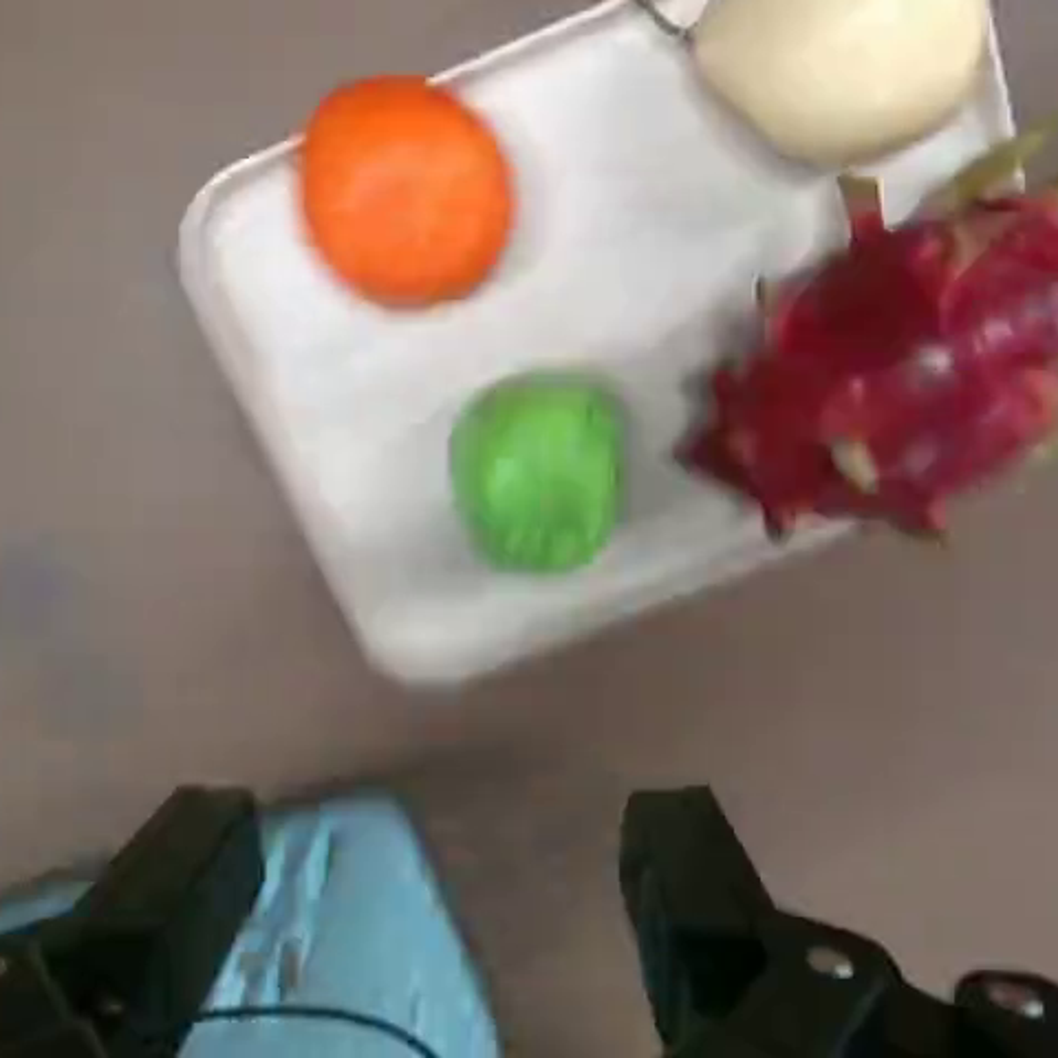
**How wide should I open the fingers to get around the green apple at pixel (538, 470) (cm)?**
6.5 cm.

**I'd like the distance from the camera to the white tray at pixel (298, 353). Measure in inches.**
13.3 in.

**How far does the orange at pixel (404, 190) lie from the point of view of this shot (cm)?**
25.8 cm.

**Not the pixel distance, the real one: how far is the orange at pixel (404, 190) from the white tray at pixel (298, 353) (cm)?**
10.0 cm.

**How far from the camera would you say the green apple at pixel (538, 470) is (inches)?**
11.3 in.

